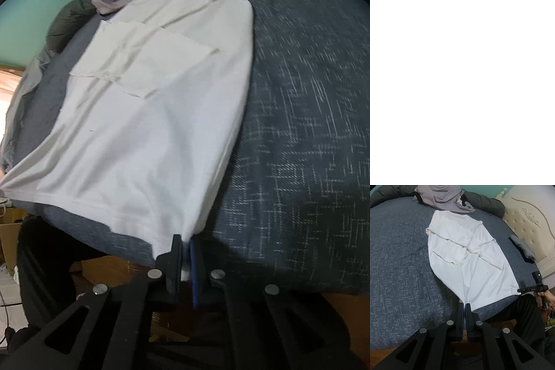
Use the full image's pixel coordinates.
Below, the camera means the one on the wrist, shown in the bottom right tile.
what is distance of the bed located at (392, 270) to the camera
(in cm) No need to be exact. Format: JSON

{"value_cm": 19}

Next: the point at (399, 331) or the point at (448, 323), which is closer to the camera? Format: JSON

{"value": "point at (448, 323)"}

Can you tell how far the point at (470, 319) is from the camera? (in cm) No need to be exact. Format: JSON

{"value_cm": 9}

Which has more distance from the camera: the point at (533, 267) or the point at (518, 308)? Format: JSON

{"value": "point at (533, 267)"}

Which of the point at (439, 331) and the point at (438, 301) is the camera farther from? Format: JSON

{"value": "point at (438, 301)"}

What's the length of the vector from the bed located at (392, 270) to the point at (518, 308)? (in cm) No need to be exact. Format: JSON

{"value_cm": 55}

